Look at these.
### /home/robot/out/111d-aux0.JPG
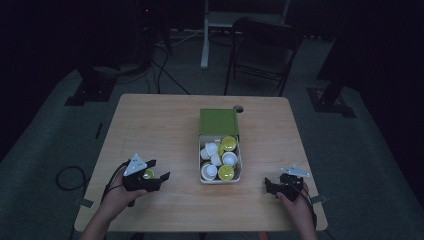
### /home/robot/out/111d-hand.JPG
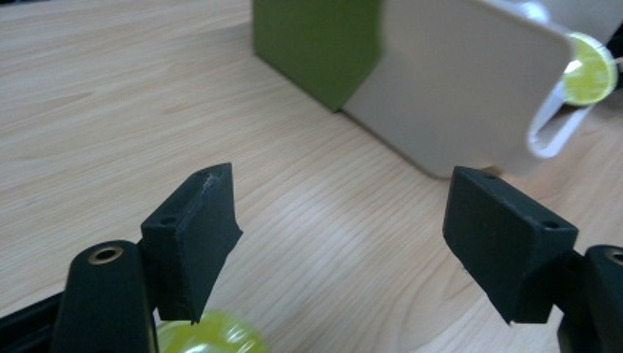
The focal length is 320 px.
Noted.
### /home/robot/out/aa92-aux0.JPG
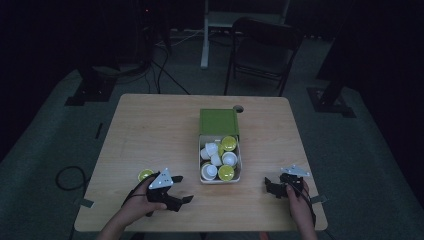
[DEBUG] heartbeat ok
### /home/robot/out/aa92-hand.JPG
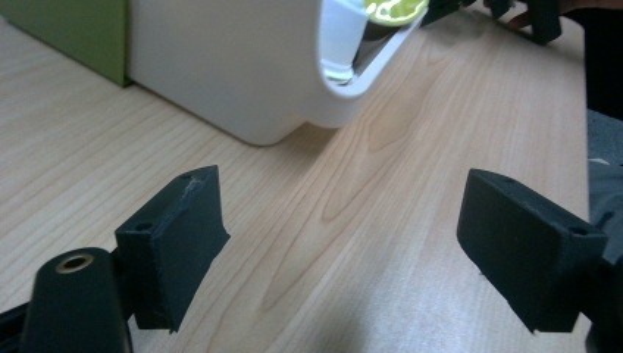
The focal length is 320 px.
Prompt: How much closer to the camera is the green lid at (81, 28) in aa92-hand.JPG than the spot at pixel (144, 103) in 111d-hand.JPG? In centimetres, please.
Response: 7.3cm

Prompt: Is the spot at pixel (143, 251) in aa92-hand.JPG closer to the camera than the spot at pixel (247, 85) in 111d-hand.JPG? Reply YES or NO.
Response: YES

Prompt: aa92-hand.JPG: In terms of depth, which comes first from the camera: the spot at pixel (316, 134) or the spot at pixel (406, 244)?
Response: The spot at pixel (406, 244)

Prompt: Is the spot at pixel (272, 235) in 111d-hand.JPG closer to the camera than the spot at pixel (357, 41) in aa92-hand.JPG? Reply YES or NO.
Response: NO

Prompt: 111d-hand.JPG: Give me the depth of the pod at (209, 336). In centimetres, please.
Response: 13.1cm

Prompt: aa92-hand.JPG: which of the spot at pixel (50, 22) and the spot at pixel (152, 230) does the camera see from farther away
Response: The spot at pixel (50, 22)

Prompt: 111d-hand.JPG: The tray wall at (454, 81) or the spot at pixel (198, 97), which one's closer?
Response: The tray wall at (454, 81)

